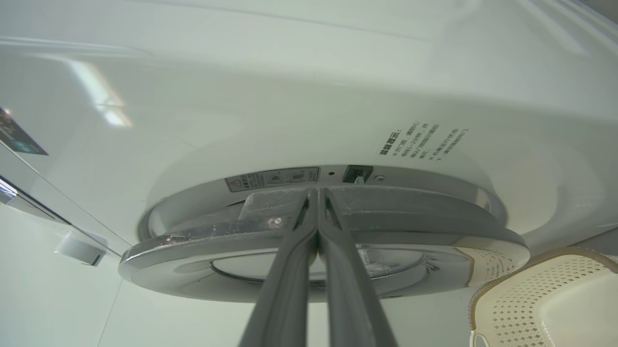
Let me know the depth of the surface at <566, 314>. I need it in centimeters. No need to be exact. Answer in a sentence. The distance between the lens and the surface at <566, 314> is 34 cm.
